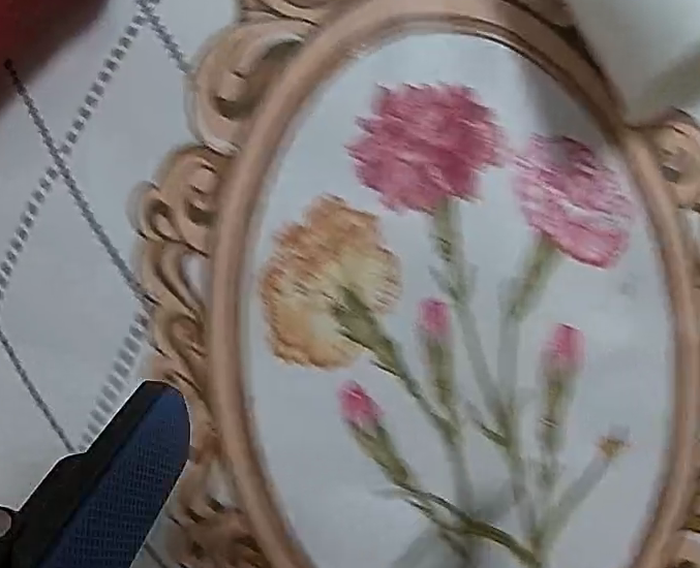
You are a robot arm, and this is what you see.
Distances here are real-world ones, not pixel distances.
Prompt: The spot at (141, 53) from the spot at (378, 77), distance?
Response: They're about 0.088m apart.

Prompt: In this picture, how far from the camera is the spot at (689, 204)?
Response: 0.202m or so.

Prompt: Is the spot at (613, 77) less than 0.08m away from where the picture was taken? (Y/N)
Response: N.

